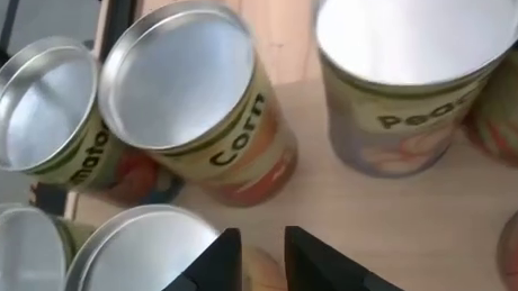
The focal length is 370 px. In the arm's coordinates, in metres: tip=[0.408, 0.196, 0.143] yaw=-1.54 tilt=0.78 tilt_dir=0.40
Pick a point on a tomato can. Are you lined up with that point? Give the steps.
Tomato can: at (45, 138)
Spot straight below the gripper: (262, 244)
Gap right in the image ≈ -0.094 m
Gap up in the image ≈ 0.052 m
Image right, in the arm's axes = (cos(yaw), sin(yaw)) = (cos(-1.54), sin(-1.54)) = (0.031, -1.000)
Image up, in the arm's axes = (-sin(yaw), cos(yaw)) = (1.000, 0.031)
Move = gap right * image right + gap up * image up = -0.094 * (0.031, -1.000) + 0.052 * (1.000, 0.031) = (0.049, 0.096) m
New position = tip + move = (0.408, 0.196) + (0.049, 0.096) = (0.457, 0.292) m
Length of the move = sqrt(0.049^2 + 0.096^2) = 0.108 m
Lined up (within 0.02 m)? 0.108 >= 0.02, so no
